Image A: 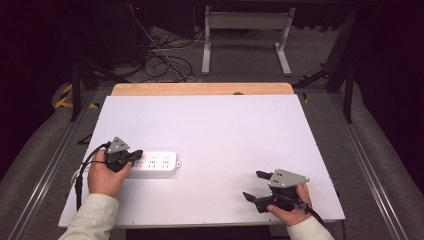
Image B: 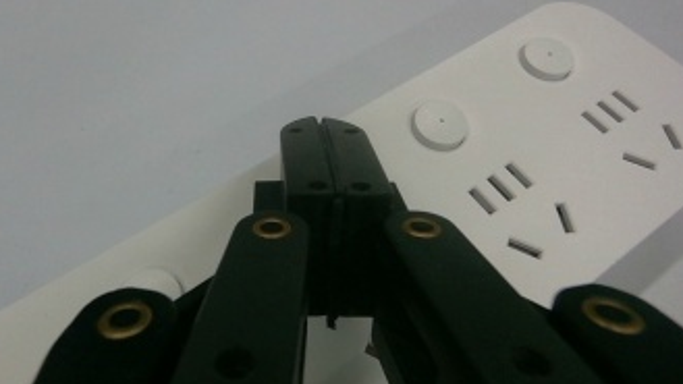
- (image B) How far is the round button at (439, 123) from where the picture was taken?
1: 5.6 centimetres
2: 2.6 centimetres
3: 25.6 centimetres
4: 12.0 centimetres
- 4
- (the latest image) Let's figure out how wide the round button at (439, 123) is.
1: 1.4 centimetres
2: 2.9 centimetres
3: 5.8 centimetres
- 1
